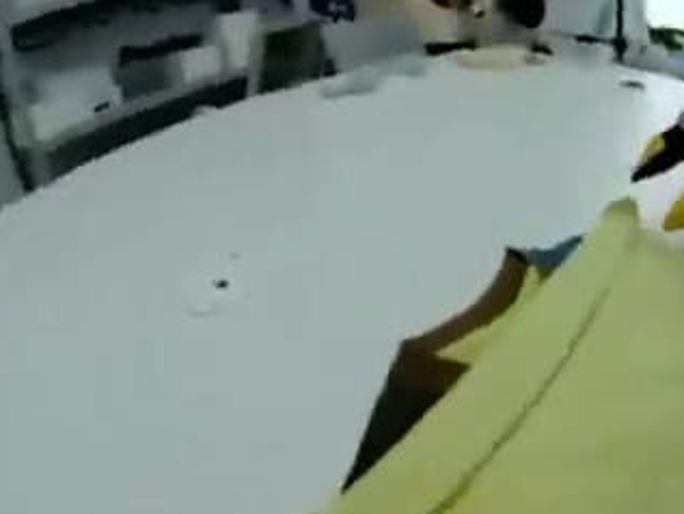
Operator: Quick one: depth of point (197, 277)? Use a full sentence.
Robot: From where the picture was taken, point (197, 277) is about 33.1 centimeters away.
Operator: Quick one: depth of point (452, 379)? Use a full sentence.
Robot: From where the picture was taken, point (452, 379) is about 21.2 centimeters away.
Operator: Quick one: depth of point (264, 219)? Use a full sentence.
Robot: From where the picture was taken, point (264, 219) is about 40.4 centimeters away.
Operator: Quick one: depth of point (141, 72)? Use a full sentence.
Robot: From where the picture was taken, point (141, 72) is about 228.5 centimeters away.
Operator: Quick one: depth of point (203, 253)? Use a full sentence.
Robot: From where the picture was taken, point (203, 253) is about 36.3 centimeters away.
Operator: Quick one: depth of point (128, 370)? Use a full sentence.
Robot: From where the picture was taken, point (128, 370) is about 25.1 centimeters away.
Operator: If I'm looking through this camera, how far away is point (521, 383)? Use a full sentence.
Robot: Point (521, 383) has a depth from the camera of 20.4 centimeters.
